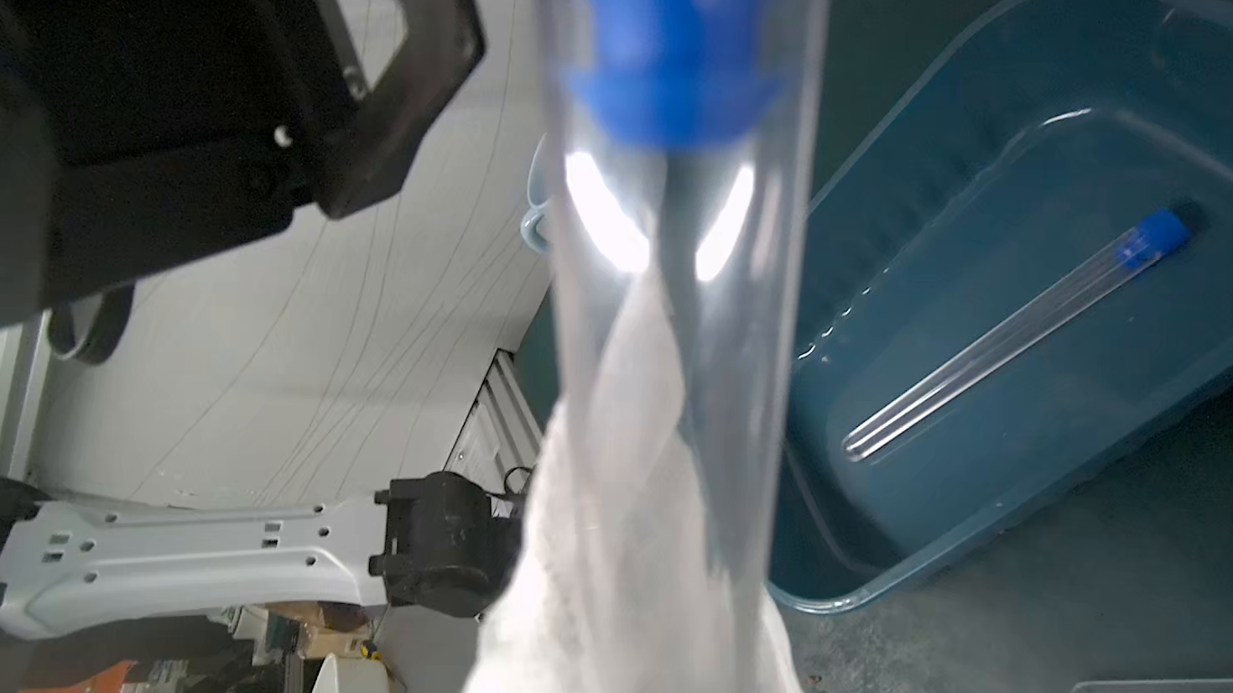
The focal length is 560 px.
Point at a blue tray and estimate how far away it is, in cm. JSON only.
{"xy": [1119, 97], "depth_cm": 24.1}
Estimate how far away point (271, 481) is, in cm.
65.6
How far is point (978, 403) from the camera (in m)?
0.263
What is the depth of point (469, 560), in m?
0.382
